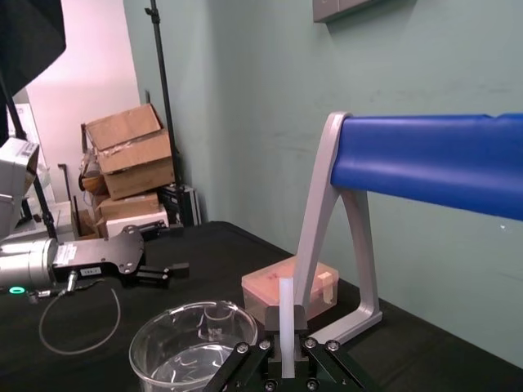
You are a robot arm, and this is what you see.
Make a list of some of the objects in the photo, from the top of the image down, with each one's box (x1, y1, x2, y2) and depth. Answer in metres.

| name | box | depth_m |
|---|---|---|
| black softbox | [0, 0, 65, 145] | 1.005 |
| black light stand | [0, 69, 57, 239] | 1.019 |
| cardboard box | [85, 104, 162, 150] | 1.673 |
| cardboard box | [97, 130, 171, 174] | 1.734 |
| cardboard box | [105, 158, 174, 200] | 1.759 |
| cardboard box | [96, 193, 159, 220] | 1.661 |
| cardboard box | [74, 210, 98, 240] | 2.393 |
| clear plastic box | [242, 256, 339, 325] | 0.428 |
| clear glass bowl | [129, 301, 257, 392] | 0.284 |

